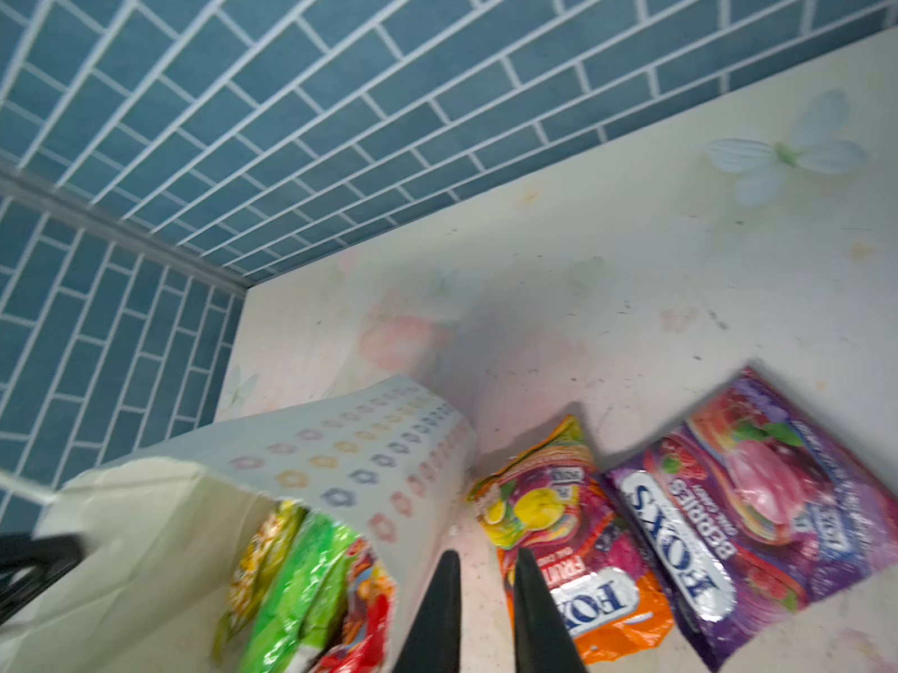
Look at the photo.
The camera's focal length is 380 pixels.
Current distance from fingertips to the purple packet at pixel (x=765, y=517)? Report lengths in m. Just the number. 0.248
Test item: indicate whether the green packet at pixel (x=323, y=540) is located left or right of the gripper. left
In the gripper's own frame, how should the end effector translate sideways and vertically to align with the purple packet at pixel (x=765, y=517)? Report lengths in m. right: 0.189, then down: 0.114
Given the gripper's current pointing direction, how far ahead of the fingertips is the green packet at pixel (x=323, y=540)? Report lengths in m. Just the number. 0.102
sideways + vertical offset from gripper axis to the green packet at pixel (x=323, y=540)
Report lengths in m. left: 0.097, then down: 0.119
